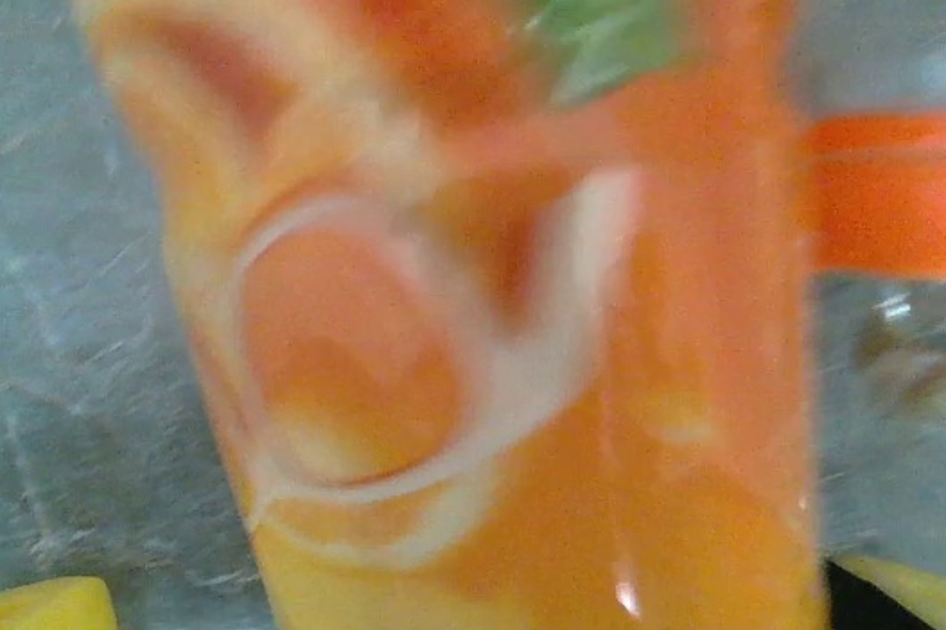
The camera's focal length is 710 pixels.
**You're looking through the wrist camera. How would you move to aim straight at the orange cap? Round it.**
The move is 2 inches right and 2 inches up.

